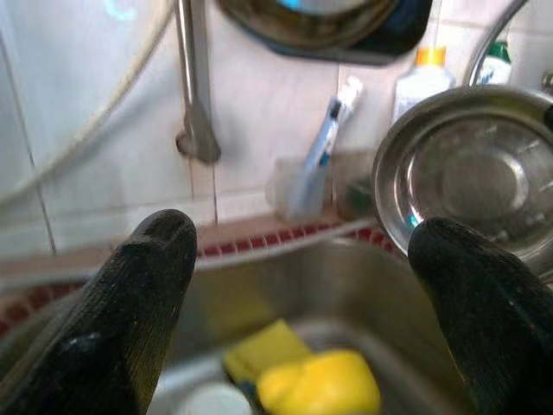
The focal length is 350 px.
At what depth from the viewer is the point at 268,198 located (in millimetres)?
482

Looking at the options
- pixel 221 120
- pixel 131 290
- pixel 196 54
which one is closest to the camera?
pixel 131 290

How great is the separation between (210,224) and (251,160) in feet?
0.33

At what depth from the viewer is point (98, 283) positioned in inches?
2.56

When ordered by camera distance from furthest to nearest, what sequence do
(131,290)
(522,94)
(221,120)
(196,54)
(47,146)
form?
(221,120) → (196,54) → (47,146) → (522,94) → (131,290)

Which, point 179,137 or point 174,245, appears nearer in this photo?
point 174,245

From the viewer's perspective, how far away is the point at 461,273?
0.08 metres

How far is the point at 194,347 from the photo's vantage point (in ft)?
1.33

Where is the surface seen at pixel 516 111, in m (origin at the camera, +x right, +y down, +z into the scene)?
(0.123, -0.048, 0.181)

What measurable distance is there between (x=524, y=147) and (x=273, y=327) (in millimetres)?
358

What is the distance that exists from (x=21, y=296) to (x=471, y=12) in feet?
2.40

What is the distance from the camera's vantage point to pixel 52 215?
37.0cm

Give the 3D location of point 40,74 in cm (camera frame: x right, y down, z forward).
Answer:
(-22.8, -12.3, 33.1)

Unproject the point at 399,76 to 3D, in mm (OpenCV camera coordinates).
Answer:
(186, -198, 541)

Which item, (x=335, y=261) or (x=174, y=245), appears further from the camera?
(x=335, y=261)

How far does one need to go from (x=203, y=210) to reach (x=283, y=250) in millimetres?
120

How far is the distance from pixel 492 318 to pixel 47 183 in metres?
0.41

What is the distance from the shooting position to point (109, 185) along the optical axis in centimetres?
38.9

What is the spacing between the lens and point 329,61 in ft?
1.57

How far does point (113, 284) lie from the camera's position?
6.5cm

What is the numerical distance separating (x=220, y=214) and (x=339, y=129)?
0.19m

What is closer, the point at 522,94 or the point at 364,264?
the point at 522,94

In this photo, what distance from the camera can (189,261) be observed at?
9.8 centimetres
